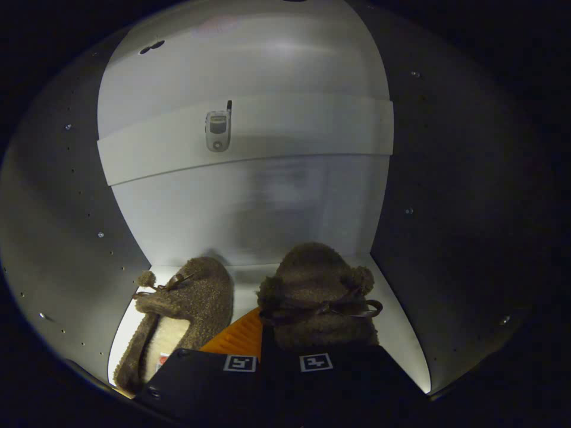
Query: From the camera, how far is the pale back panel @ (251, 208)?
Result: 8.2 inches.
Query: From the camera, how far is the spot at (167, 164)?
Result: 6.7 inches.
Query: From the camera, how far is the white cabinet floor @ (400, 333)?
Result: 5.4 inches.
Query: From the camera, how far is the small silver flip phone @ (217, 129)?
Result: 6.2 inches.
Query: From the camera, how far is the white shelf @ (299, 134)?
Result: 6.5 inches.
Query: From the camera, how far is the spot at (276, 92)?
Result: 5.6 inches.
